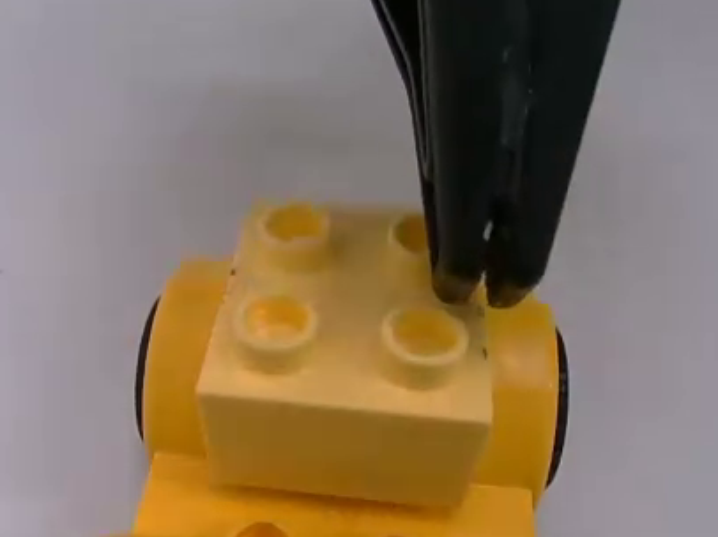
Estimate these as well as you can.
Side to side, the width of the pale yellow square plastic block seen at <338, 449> is about 33 millimetres.
